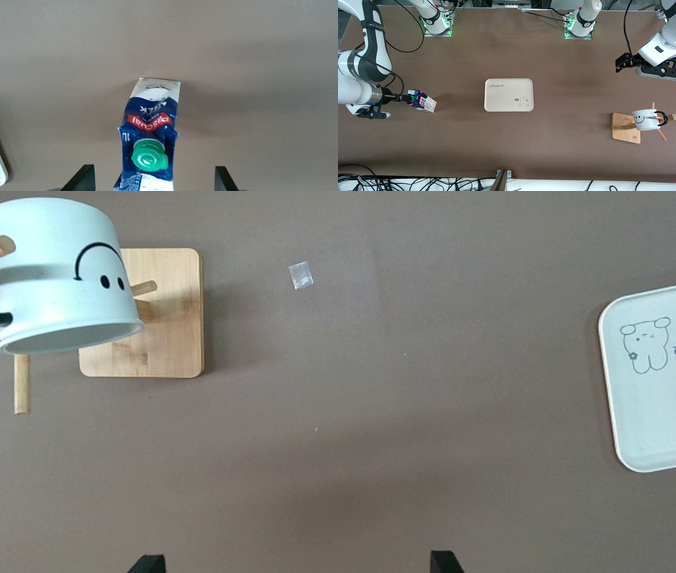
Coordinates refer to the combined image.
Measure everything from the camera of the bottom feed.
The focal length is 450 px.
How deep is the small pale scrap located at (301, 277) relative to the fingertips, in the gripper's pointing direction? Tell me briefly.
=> 412mm.
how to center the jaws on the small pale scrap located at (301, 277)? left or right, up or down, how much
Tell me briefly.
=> It needs 26mm to the left and 171mm up.
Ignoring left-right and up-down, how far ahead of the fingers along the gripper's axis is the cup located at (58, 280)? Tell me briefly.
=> 134mm more.
